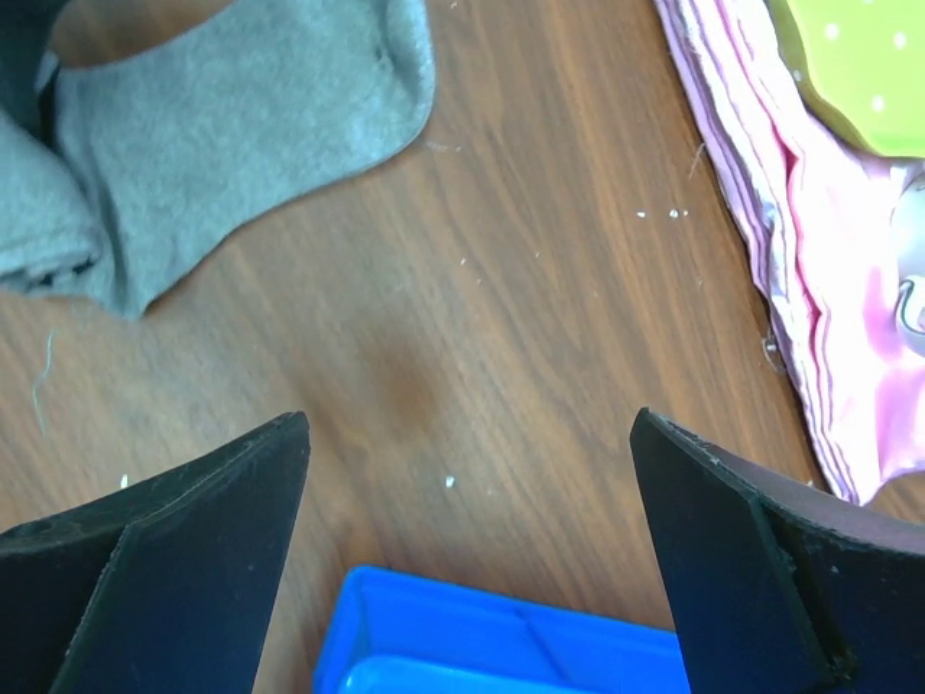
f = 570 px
<question>remaining TCP advance to the pink cloth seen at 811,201? In cm, please.</question>
<answer>15.8</answer>
<question>How far are the pincers' tips from the grey sock seen at 284,97? In cm, please.</question>
<answer>17.9</answer>
<question>Give me the side offset to the blue bin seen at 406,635, measured from the fingertips. In cm, please. Use signs: + is left.</question>
<answer>+2.4</answer>
